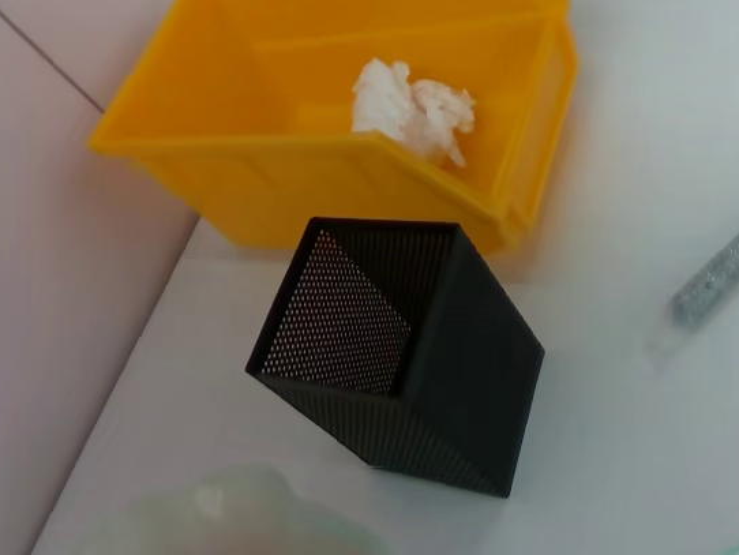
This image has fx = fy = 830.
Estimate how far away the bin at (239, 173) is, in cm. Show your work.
Actual span: about 23.8 cm
Opposite edges: (132, 72), (571, 87)
Span in pixels = sqrt((571 - 132)^2 + (87 - 72)^2) = 439 px
Distance = focal length * actual span / span in pixels = 830 * 23.8 / 439 = 45.0 cm
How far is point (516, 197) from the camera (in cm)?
38.2
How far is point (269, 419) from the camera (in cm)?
44.0
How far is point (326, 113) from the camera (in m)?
0.552
